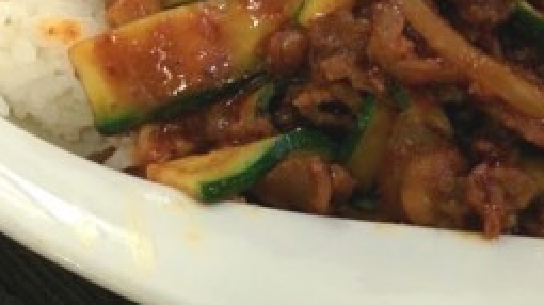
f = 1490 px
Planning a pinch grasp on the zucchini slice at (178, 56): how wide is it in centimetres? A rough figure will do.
2
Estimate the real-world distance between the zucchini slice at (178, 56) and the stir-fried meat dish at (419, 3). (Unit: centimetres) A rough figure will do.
5
